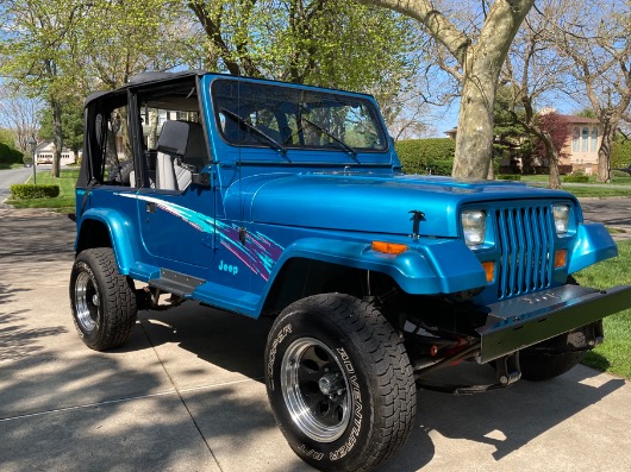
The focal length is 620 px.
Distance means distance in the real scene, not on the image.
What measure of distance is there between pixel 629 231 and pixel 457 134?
7042 millimetres

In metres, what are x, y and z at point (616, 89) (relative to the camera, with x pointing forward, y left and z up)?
(27.64, -13.34, 6.50)

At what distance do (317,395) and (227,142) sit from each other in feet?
5.29

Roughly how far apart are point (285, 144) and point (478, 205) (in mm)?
1500

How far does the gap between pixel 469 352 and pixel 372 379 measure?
0.54 m

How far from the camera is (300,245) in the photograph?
3030 millimetres

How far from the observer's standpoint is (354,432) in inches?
108

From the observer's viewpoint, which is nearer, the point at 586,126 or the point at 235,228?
the point at 235,228

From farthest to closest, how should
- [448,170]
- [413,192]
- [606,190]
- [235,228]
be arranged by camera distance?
[448,170] > [606,190] > [235,228] > [413,192]

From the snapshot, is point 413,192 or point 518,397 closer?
point 413,192

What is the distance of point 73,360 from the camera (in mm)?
4563

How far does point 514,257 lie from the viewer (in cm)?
311

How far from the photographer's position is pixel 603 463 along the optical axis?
10.0ft

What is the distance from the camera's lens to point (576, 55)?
16827mm

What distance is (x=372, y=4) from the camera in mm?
10111

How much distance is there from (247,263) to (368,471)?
1.35 m

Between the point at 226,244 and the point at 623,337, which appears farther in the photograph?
the point at 623,337

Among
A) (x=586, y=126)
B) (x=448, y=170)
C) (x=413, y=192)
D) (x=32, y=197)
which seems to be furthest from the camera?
(x=586, y=126)

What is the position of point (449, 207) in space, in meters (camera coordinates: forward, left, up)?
(2.80, -0.60, 0.13)

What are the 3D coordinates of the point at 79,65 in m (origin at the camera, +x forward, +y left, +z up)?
(18.30, 6.99, 5.03)

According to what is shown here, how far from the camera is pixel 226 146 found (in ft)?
12.3

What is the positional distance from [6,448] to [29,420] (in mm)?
357

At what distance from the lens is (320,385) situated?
2973 mm
